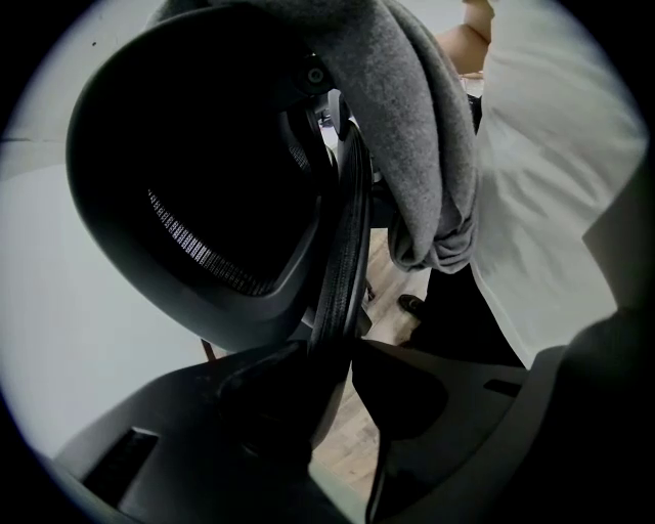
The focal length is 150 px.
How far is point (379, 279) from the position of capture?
3.899 feet

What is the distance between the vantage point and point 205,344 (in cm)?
143.2

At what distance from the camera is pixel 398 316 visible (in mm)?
1014

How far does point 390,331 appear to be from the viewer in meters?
1.000

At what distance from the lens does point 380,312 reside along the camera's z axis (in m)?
1.067
